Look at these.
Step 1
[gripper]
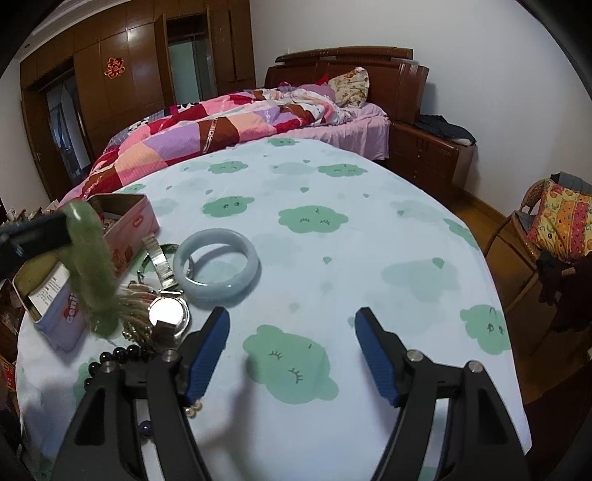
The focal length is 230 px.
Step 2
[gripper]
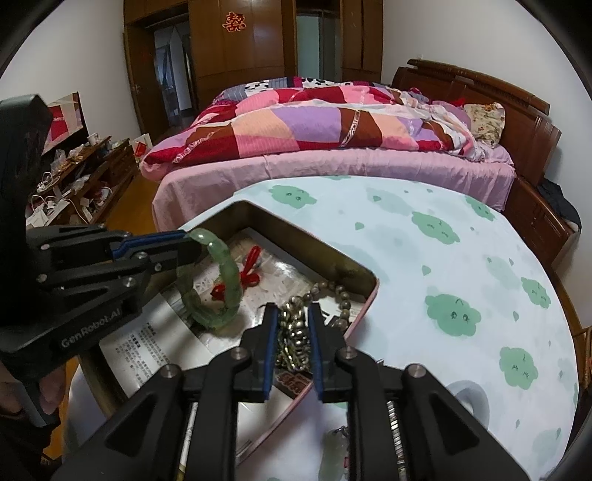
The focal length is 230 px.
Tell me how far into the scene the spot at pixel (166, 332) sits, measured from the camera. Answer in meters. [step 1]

0.132

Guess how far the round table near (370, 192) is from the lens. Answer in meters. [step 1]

0.253

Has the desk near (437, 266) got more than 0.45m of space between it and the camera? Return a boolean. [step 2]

False

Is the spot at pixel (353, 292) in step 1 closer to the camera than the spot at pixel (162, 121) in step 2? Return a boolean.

True

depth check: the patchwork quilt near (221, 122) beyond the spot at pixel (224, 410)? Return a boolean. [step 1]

True

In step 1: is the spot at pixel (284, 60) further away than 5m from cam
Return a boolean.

False

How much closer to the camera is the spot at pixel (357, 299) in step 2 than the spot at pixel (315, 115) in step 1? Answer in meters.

0.907

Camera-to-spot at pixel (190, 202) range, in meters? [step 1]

0.280

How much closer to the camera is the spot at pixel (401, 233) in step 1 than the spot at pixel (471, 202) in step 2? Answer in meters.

0.066

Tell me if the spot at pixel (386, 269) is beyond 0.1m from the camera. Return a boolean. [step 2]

True

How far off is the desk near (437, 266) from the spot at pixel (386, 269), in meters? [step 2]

0.061

